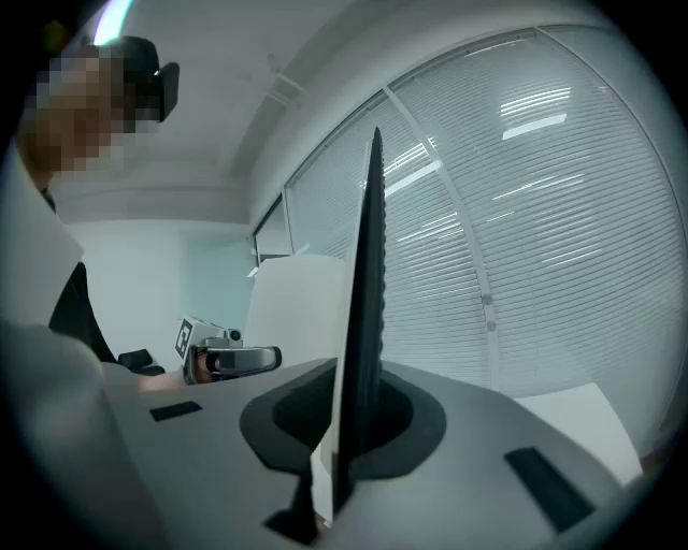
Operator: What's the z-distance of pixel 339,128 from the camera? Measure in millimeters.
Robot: 976 mm or so.
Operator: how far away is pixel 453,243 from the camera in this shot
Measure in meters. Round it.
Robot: I'd estimate 0.62 m.
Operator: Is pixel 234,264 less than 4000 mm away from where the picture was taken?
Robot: Yes
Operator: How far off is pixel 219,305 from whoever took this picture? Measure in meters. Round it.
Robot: Roughly 1.62 m.
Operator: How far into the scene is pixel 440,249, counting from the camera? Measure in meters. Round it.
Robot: It's roughly 0.65 m from the lens.
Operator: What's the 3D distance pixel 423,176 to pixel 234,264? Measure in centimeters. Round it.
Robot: My estimate is 218 cm.
